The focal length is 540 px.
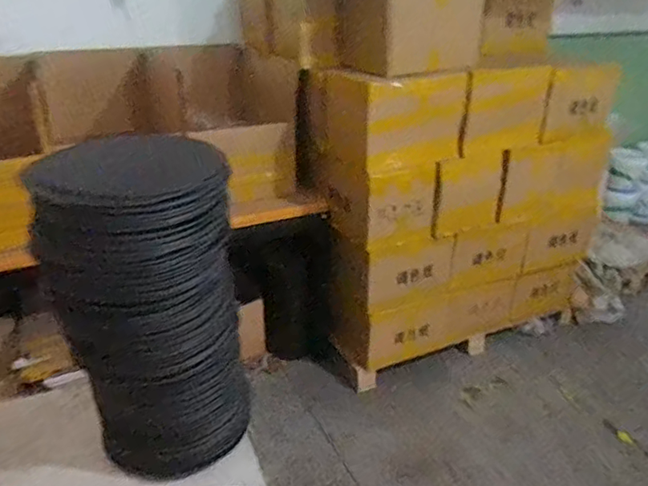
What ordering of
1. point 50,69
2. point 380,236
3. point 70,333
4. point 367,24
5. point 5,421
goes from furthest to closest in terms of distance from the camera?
point 50,69 > point 380,236 > point 367,24 > point 5,421 > point 70,333

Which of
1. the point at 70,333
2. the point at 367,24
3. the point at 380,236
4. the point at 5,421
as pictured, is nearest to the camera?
the point at 70,333

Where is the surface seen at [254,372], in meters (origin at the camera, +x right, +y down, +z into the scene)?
(-0.286, 0.533, 2.244)

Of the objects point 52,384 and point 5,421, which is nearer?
point 5,421

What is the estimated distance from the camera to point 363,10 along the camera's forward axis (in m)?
1.662

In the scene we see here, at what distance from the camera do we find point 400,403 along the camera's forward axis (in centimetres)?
202.6

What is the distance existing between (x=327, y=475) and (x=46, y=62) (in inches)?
70.24

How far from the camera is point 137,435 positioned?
855mm

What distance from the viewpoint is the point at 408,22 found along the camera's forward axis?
1893 mm

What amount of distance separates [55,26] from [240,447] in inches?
69.99

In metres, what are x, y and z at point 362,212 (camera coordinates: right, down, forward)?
(0.128, -0.102, 1.800)

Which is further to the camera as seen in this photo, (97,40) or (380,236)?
(97,40)

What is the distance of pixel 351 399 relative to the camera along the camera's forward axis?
211.3cm

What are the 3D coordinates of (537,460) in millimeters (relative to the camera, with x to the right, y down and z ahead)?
(728, 742, 1856)

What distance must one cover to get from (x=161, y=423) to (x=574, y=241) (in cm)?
201.6

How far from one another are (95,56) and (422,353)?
66.25 inches

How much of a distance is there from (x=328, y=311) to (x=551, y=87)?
1.106 m

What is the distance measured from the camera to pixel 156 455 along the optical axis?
86.8cm

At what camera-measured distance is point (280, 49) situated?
192.9 cm

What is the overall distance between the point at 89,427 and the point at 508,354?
1.725 meters

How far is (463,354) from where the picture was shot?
2.209m

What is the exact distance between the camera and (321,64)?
5.977ft

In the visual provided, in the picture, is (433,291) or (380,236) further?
(433,291)
